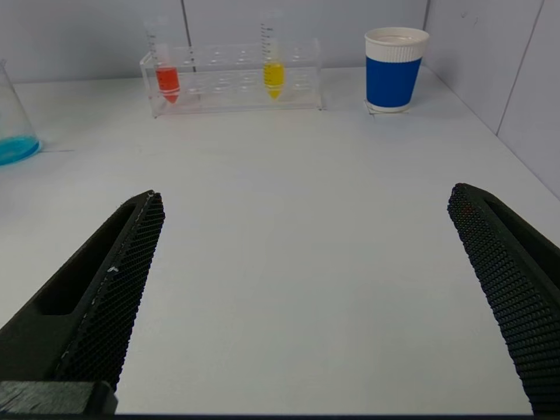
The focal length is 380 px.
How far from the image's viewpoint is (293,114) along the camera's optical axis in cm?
51.4

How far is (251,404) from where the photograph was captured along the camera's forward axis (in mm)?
210

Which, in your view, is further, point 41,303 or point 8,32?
point 8,32

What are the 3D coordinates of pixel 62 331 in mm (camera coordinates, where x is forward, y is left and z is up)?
(72, 42, -23)

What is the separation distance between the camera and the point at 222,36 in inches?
25.24

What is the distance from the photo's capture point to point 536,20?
1.198ft

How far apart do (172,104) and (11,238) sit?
283 mm

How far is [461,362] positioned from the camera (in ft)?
0.736

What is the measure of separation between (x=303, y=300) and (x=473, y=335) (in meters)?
0.111

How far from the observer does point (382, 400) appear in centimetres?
20.9

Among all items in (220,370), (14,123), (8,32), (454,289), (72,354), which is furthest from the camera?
(8,32)

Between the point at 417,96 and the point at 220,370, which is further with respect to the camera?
the point at 417,96

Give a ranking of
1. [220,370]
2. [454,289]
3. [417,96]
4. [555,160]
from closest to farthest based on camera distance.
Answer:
[220,370] → [454,289] → [555,160] → [417,96]

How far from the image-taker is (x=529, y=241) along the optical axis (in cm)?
9.1

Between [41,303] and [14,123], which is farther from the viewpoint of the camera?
[14,123]

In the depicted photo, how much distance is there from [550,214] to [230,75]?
0.504 metres

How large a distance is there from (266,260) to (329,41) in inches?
19.28

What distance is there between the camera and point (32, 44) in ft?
2.103

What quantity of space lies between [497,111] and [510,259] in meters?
0.421

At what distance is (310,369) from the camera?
0.225 metres

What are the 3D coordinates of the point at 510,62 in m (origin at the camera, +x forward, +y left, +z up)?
(0.411, -0.248, 0.160)

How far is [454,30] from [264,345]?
522 millimetres

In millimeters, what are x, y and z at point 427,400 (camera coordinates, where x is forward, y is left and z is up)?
(207, -81, -105)
